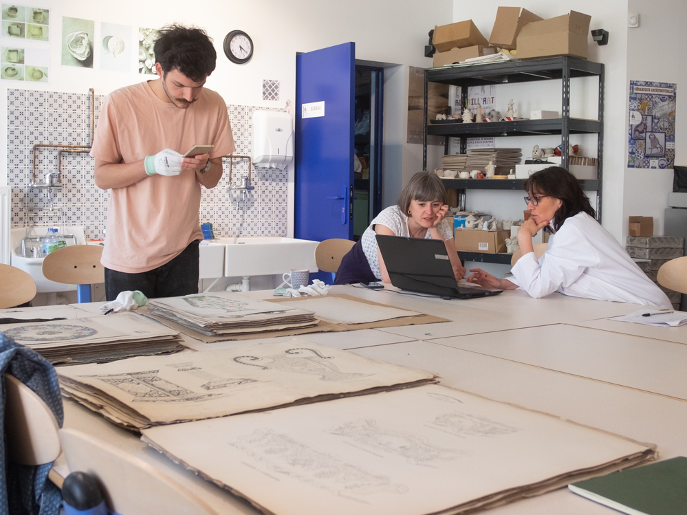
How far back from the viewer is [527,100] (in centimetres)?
576

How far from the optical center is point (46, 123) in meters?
4.43

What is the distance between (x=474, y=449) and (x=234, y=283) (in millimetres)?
4255

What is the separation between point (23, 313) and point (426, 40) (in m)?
4.78

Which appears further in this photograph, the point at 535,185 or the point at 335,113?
the point at 335,113

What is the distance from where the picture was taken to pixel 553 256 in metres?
2.81

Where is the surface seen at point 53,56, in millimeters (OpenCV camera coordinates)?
(-1789, -1239, 4411)

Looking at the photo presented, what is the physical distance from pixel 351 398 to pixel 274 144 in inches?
162

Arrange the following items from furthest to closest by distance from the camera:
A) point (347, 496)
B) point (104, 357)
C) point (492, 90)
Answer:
1. point (492, 90)
2. point (104, 357)
3. point (347, 496)

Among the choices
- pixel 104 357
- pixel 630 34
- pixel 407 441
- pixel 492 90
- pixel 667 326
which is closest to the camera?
pixel 407 441

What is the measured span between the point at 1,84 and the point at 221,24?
1.54 meters

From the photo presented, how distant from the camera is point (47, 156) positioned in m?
4.46

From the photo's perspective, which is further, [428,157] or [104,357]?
[428,157]

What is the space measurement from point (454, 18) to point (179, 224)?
438 centimetres

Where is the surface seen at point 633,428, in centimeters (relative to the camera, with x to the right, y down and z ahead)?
(45, 27, 116)

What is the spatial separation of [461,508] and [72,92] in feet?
14.1

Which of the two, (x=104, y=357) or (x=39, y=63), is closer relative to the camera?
(x=104, y=357)

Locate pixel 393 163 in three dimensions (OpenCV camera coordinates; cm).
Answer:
(41, -79, 605)

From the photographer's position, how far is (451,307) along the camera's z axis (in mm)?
2454

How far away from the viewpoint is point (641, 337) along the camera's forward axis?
1963mm

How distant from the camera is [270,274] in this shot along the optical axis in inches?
196

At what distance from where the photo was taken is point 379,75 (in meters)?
6.04

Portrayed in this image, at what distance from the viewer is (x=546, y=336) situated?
1946mm
